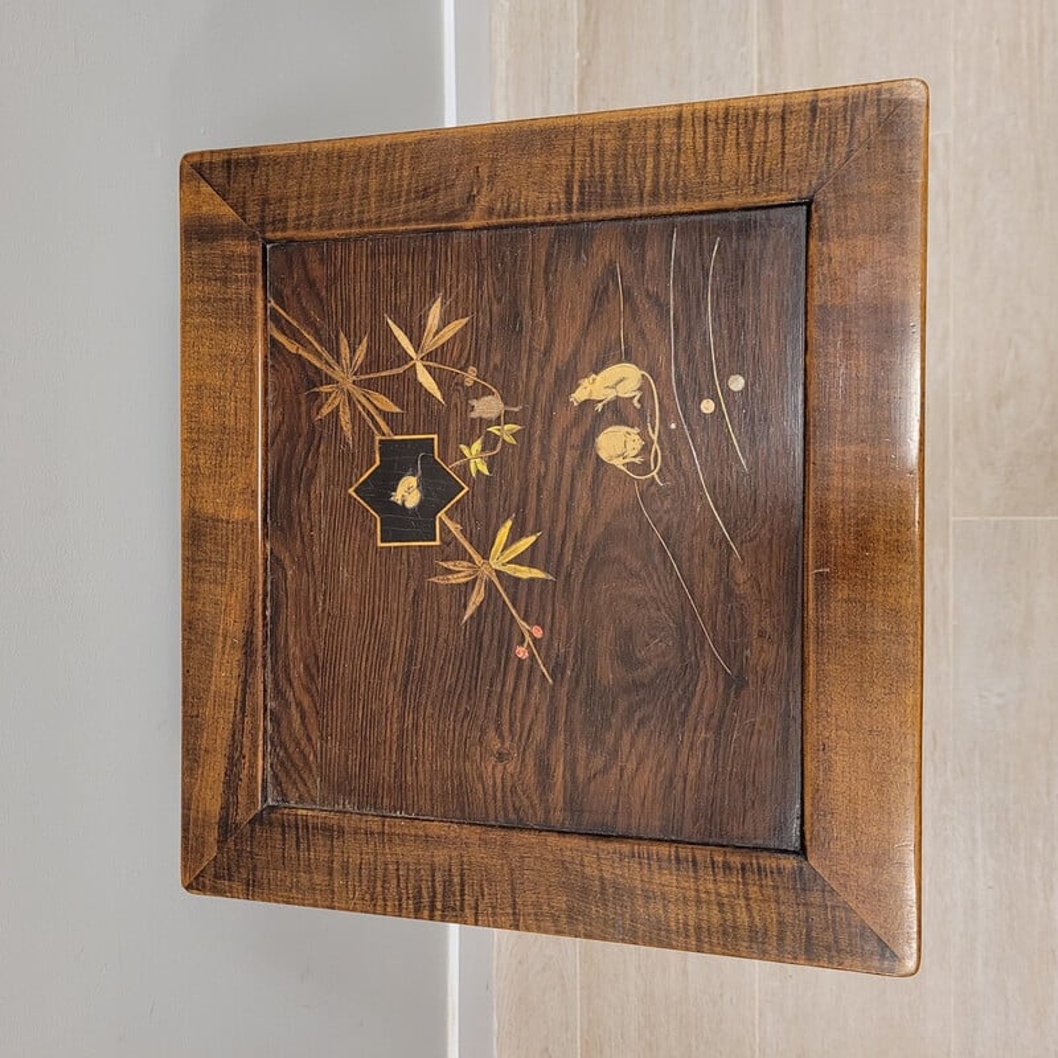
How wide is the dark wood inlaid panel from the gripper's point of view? Around 0.333 metres.
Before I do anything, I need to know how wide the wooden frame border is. Around 0.446 metres.
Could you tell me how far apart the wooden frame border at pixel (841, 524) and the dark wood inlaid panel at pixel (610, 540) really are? Around 0.126 metres.
